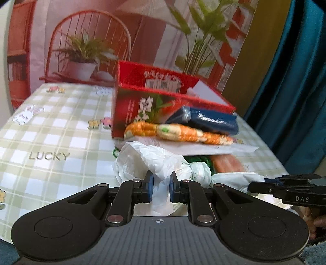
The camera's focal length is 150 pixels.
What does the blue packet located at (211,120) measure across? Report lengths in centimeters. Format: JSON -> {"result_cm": 3.7}
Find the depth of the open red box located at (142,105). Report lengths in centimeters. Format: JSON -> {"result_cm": 30.4}
